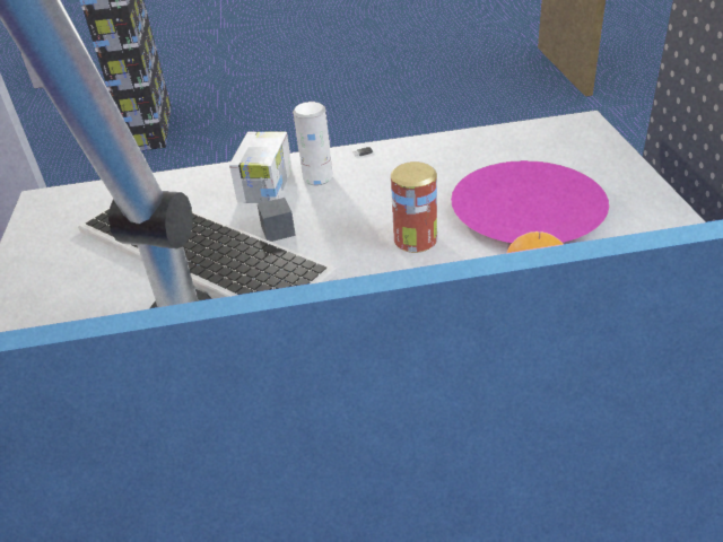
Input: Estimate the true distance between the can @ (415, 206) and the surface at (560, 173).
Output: About 31.9 cm.
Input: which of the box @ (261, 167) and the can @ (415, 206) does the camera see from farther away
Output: The box.
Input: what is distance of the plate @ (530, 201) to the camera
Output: About 113.5 cm.
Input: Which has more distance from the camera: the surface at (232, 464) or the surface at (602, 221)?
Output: The surface at (602, 221).
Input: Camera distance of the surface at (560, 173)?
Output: About 117.9 cm.
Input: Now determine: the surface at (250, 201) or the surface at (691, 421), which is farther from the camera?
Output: The surface at (250, 201).
